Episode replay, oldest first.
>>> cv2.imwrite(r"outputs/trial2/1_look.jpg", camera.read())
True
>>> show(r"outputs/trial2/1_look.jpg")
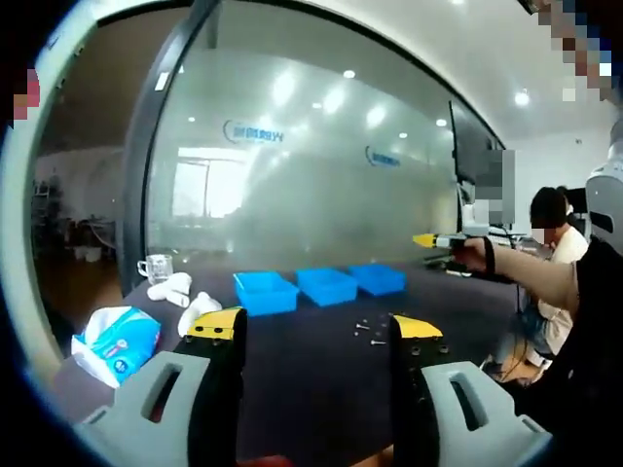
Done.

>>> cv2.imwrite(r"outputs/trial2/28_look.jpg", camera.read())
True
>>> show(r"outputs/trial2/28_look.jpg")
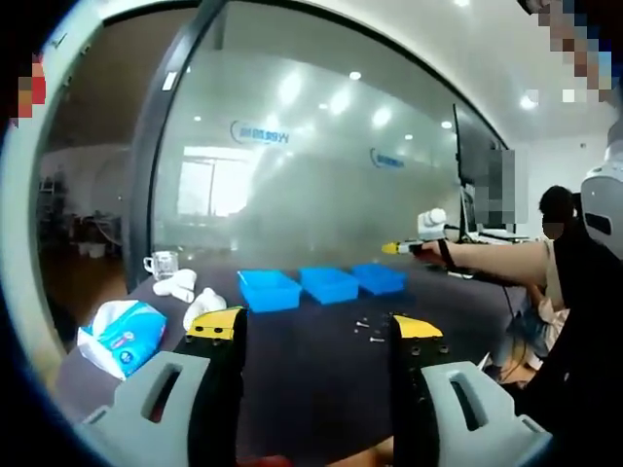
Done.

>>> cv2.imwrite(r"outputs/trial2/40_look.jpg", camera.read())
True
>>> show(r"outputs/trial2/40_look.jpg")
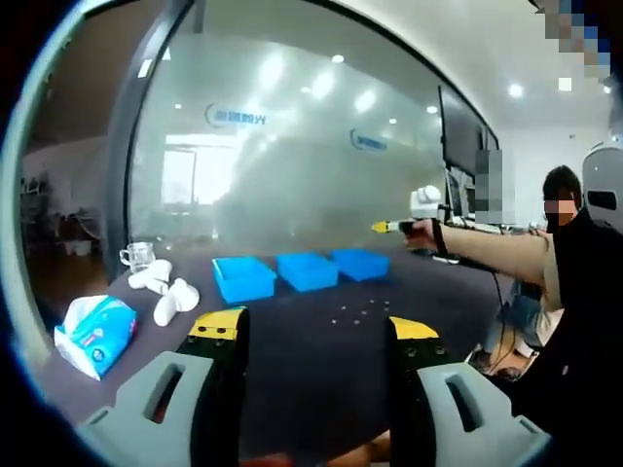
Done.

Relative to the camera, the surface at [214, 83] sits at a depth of 58.3 cm.
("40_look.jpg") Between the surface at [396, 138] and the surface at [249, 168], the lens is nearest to the surface at [249, 168].
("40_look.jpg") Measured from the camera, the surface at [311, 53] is 74.3 cm away.
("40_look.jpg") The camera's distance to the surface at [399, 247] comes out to 98.6 cm.
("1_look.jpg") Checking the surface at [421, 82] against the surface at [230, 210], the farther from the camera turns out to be the surface at [421, 82].
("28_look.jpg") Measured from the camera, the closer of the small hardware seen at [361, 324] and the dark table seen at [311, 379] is the dark table.
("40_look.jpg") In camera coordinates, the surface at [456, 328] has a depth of 27.3 cm.
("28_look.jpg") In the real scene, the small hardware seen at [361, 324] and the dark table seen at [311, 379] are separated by 18.5 cm, point to point.
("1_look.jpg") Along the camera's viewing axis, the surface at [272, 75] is 71.0 cm out.
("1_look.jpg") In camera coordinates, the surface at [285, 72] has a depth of 73.5 cm.
